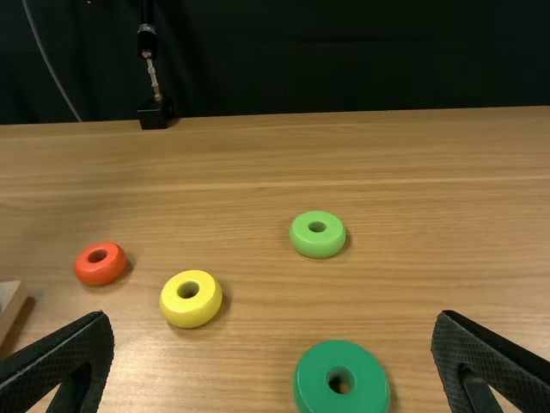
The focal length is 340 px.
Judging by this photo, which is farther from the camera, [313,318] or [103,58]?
[103,58]

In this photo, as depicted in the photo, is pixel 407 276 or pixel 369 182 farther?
pixel 369 182

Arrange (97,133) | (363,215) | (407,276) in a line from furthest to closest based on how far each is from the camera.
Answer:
(97,133) > (363,215) > (407,276)

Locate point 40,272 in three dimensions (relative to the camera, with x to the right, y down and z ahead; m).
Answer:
(-0.219, 0.062, 0.316)

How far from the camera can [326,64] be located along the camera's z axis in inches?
24.17

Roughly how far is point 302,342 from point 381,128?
393 millimetres

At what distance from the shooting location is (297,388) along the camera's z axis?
0.199 m

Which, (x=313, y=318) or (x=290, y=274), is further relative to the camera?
(x=290, y=274)

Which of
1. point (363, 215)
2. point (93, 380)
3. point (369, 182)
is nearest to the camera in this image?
point (93, 380)

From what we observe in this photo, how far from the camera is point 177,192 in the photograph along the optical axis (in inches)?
16.31

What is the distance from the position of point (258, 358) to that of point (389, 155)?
1.100 feet

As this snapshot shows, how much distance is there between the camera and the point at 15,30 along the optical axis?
2.029 feet

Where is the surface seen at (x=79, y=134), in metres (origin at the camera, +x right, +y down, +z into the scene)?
(-0.333, -0.129, 0.580)

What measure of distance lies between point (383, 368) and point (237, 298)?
0.400ft

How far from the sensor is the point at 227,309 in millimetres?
271

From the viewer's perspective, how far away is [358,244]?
32.2cm

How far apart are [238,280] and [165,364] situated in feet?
0.291

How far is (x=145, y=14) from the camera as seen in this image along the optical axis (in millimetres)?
553

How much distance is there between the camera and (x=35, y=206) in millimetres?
409

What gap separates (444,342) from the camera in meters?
0.088

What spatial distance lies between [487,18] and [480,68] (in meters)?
0.079

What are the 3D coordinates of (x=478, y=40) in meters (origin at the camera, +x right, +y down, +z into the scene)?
(0.361, -0.291, 0.570)

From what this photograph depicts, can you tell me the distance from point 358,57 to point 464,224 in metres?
0.396
